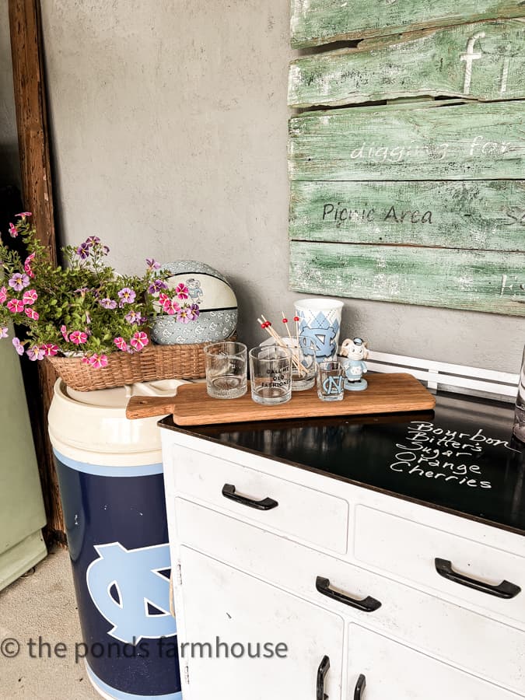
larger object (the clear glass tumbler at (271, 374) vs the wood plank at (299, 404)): The wood plank.
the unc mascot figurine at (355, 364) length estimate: 0.3 feet.
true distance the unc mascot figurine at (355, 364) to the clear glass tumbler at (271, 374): 0.5 feet.
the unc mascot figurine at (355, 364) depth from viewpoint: 4.8 feet.
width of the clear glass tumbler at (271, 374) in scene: 0.2 feet.
